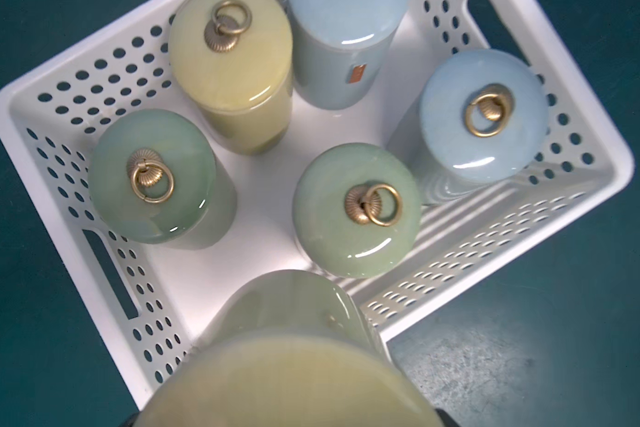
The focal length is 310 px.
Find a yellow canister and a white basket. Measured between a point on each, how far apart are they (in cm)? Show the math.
Yellow canister: pixel (231, 30), depth ≈ 17.7 cm
White basket: pixel (179, 284), depth ≈ 26.9 cm
Offset in the image plane ≈ 16.2 cm
Depth offset = 26.9 - 17.7 = 9.2 cm
Distance = √(offset in the image plane² + depth offset²) = √(16.2² + 9.2²) = 18.6 cm
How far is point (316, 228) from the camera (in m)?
0.18
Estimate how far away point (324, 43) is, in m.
0.19
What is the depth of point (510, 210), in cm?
26.6
